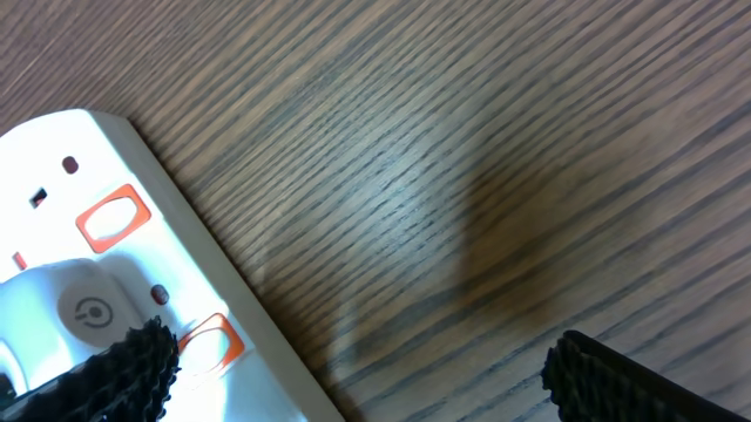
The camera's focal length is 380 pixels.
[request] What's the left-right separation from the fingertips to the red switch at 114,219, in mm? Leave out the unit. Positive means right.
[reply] -88
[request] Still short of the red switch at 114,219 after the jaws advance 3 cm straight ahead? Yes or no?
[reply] yes
